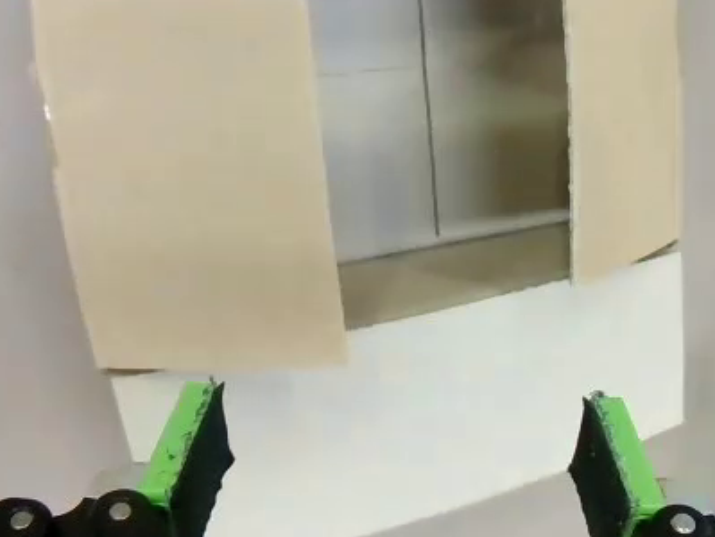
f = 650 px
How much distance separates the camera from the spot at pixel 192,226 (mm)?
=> The spot at pixel 192,226 is at a depth of 271 mm.
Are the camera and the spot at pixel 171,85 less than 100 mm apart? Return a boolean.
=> False
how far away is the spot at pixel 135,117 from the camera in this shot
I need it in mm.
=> The spot at pixel 135,117 appears at a camera distance of 257 mm.
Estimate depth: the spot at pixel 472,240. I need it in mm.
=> From the lens, the spot at pixel 472,240 is about 474 mm away.
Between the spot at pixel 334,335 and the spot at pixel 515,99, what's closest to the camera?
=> Checking the spot at pixel 334,335 against the spot at pixel 515,99, the one with less depth is the spot at pixel 334,335.
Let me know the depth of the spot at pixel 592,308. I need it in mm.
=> The picture puts the spot at pixel 592,308 at a depth of 382 mm.
